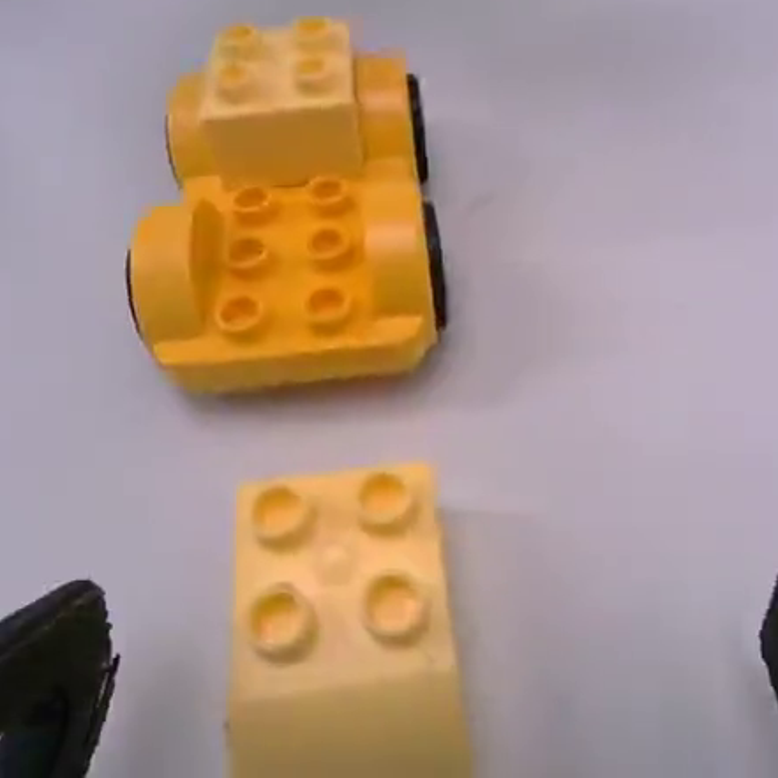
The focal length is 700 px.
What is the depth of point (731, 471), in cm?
13.0
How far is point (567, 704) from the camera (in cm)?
10.8
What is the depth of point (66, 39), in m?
0.24
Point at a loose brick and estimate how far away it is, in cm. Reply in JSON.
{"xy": [348, 708], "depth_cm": 9.1}
